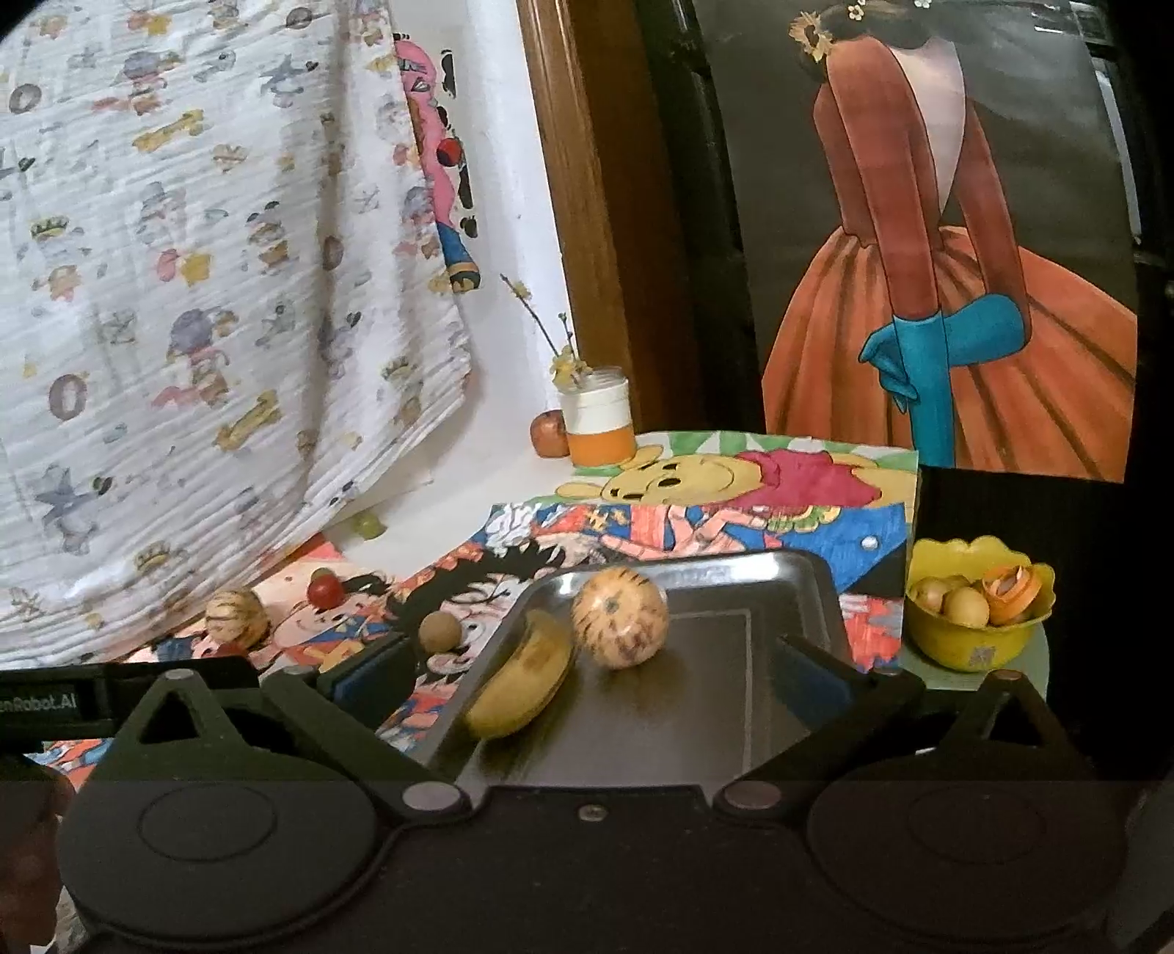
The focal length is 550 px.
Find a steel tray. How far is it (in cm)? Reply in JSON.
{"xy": [778, 580], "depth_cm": 33.3}
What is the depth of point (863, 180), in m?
0.583
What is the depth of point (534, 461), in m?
0.703
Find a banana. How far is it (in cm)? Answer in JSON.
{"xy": [525, 679], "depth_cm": 26.2}
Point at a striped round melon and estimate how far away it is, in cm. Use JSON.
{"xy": [621, 617], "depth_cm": 27.6}
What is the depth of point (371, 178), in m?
0.473
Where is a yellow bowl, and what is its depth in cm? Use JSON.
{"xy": [976, 624], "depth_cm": 48.9}
